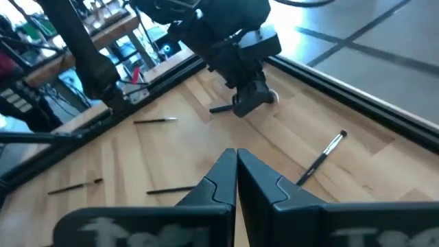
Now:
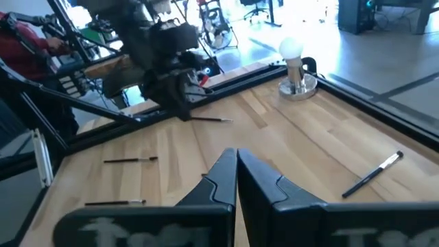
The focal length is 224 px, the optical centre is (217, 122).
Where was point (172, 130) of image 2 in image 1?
[117, 141]
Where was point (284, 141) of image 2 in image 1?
[229, 136]
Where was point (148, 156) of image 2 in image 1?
[93, 179]
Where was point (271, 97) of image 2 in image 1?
[217, 82]
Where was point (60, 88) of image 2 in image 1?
[5, 103]
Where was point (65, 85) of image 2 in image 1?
[10, 99]
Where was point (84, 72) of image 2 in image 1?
[26, 81]
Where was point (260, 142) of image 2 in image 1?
[205, 141]
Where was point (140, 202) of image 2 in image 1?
hidden
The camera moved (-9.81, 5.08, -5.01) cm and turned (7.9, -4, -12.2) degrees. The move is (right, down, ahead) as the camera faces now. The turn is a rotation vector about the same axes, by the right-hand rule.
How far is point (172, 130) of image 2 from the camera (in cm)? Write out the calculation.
Same point in image 1: (117, 141)
Lens distortion: small
With the camera's turn undone = (117, 141) rotated by (-7.9, 4, 12.2) degrees = (129, 152)
Shift in x = 129 - 172 = -43 px
Pixels from centre = 129 - 217 = -88 px
Depth = (focal length * move right - pixels from centre * move ahead) / shift = (224 * (-9.81) - (-88) * (-5.01)) / (-43) = (-2197.44 - 440.88) / (-43) = -2638.32 / (-43) = 61.4 cm
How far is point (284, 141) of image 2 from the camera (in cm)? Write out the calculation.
Same point in image 1: (229, 136)
Lens distortion: small
With the camera's turn undone = (229, 136) rotated by (-7.9, 4, 12.2) degrees = (238, 171)
Shift in x = 238 - 284 = -46 px
Pixels from centre = 238 - 217 = 21 px
Depth = (focal length * move right - pixels from centre * move ahead) / shift = (224 * (-9.81) - 21 * (-5.01)) / (-46) = (-2197.44 - (-105.21)) / (-46) = -2092.23 / (-46) = 45.5 cm
